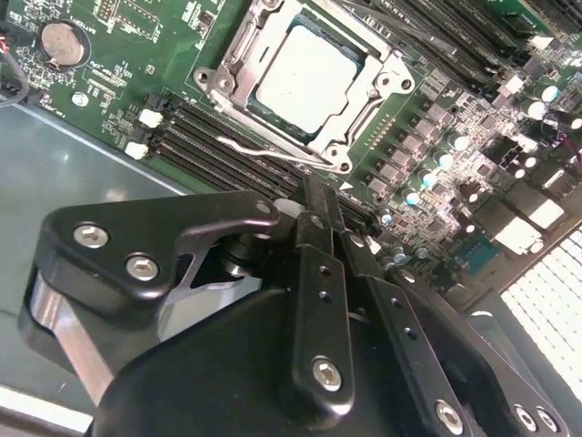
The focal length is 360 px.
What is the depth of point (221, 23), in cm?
18.3
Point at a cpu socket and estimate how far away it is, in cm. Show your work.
Position in the image: (306, 75)
Opposite edges: (239, 26), (367, 124)
Size in the image = √((367 − 239)² + (124 − 26)²) = 161 px
Real size ≈ 8.5 cm
Depth = focal length × real size ÷ size in the image = 360 × 8.5 ÷ 161 = 19.0 cm
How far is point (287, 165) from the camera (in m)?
0.218
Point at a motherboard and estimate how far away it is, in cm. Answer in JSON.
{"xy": [435, 109], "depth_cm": 19.7}
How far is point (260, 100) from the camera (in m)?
0.193
